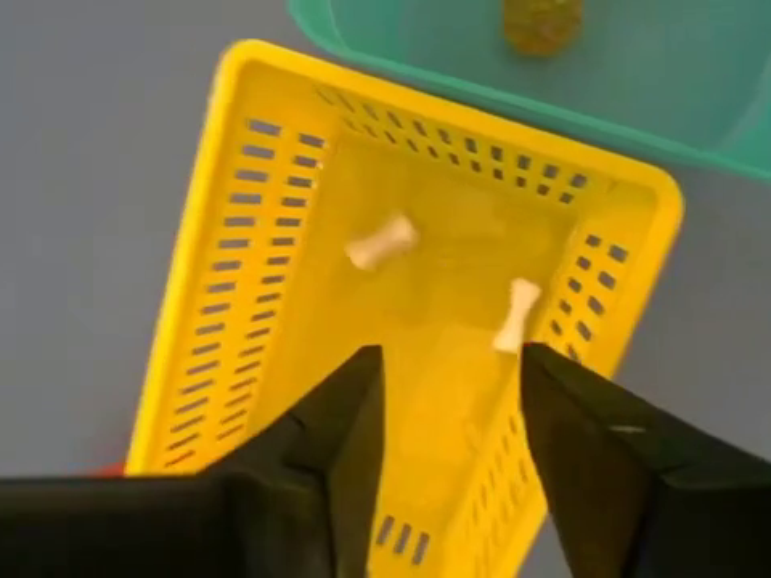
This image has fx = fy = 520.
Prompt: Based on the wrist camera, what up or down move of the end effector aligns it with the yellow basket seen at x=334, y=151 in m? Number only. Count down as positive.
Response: -0.036

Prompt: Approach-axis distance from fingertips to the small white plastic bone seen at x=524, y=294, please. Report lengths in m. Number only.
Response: 0.062

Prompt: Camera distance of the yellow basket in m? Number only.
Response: 0.182

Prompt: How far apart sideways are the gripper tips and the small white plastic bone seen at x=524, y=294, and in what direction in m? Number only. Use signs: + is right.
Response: 0.030

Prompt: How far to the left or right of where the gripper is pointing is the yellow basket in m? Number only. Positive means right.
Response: -0.033

